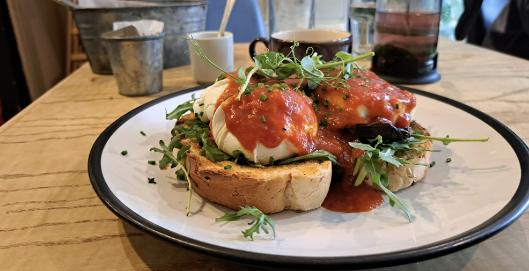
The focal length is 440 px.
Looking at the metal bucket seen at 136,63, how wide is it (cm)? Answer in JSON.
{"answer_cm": 8.2}
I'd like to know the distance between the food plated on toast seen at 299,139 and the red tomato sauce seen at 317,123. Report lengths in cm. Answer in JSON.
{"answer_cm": 2.8}
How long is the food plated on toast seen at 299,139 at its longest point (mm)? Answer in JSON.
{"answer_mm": 222}
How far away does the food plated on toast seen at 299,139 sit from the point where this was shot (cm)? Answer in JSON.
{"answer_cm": 28.6}
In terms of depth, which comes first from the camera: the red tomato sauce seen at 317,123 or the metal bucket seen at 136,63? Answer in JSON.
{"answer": "red tomato sauce"}
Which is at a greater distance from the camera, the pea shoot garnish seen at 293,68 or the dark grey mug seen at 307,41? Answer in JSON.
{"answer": "dark grey mug"}
